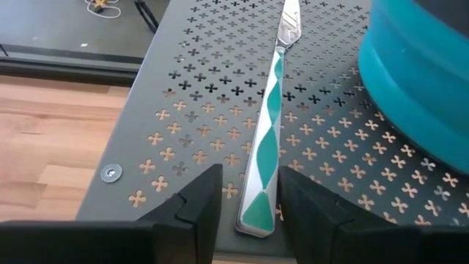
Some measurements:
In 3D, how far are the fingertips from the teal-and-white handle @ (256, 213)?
1.8 cm from the fingertips.
